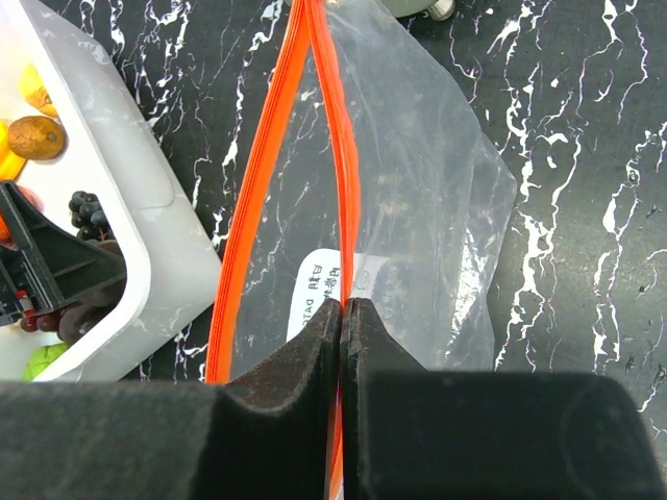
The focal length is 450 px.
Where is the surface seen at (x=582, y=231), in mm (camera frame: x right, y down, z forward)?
(199, -15, 346)

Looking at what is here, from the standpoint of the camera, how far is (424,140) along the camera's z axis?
40.1 cm

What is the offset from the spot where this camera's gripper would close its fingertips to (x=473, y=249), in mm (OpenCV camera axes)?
(116, -19, 228)

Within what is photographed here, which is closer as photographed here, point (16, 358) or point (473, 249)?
point (473, 249)

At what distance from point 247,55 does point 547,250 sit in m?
0.366

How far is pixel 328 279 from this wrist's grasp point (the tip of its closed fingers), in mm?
285

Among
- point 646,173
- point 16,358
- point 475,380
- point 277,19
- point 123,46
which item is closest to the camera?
point 475,380

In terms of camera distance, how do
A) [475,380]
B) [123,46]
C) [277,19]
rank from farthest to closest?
1. [123,46]
2. [277,19]
3. [475,380]

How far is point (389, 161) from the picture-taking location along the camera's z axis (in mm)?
413

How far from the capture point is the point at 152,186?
43.0 cm

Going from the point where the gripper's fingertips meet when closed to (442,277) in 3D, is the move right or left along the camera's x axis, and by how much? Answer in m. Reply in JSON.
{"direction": "right", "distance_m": 0.091}

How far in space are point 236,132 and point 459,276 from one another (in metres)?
0.280

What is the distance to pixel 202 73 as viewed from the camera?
0.517 m

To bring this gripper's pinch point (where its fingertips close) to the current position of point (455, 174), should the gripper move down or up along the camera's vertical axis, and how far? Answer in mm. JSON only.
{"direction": "up", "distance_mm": 84}

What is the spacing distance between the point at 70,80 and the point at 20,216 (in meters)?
0.140

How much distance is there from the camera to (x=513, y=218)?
1.211ft

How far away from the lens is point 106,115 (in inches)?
17.17

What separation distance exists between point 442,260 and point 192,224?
0.822 feet

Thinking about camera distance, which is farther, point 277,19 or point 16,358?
point 16,358

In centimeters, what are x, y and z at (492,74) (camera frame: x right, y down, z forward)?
(13.9, -15.4, 38.6)

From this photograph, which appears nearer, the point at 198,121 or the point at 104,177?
the point at 104,177

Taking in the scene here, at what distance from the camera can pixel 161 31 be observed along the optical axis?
548mm

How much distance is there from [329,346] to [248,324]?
37.2cm

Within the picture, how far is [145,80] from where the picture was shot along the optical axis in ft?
1.807

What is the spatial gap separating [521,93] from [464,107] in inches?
1.93

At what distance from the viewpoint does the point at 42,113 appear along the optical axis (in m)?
0.581

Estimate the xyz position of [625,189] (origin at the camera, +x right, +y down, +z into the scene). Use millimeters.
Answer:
(230, -48, 336)
